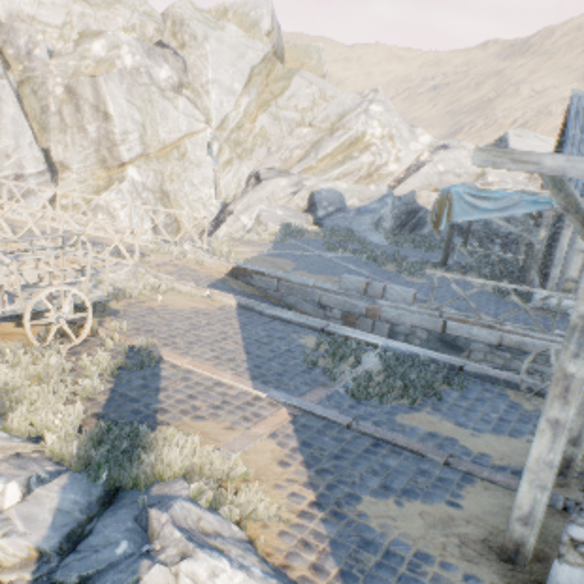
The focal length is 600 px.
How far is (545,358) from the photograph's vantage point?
52.3ft

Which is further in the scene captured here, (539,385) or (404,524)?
(539,385)

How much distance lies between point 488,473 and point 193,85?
3311cm

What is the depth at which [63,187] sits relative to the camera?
33.7m

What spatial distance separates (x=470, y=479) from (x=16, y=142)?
31.5 meters

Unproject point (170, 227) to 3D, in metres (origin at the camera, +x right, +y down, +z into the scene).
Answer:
(-7.18, -3.72, 34.38)

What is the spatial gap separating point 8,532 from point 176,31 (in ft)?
126

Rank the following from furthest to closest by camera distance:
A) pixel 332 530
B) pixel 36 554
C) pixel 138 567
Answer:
1. pixel 332 530
2. pixel 36 554
3. pixel 138 567

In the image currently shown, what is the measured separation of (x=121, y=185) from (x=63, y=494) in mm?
29740

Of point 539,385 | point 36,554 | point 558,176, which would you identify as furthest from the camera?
point 539,385

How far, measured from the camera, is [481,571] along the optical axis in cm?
638

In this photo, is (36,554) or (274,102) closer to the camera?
(36,554)

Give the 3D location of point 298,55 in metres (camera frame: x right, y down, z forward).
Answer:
(0.15, -17.02, 44.91)

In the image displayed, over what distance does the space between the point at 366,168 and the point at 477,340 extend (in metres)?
20.0

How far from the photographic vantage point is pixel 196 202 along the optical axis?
3493 cm

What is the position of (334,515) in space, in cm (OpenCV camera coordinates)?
(44, 254, 686)

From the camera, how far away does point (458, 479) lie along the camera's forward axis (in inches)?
323

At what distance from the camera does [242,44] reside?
38297 millimetres

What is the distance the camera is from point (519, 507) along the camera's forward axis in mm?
6458

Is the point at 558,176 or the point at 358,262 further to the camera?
the point at 358,262

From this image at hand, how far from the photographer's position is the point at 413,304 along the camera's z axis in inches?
665

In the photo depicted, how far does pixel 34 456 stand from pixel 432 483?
196 inches

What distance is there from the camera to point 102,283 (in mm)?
13808
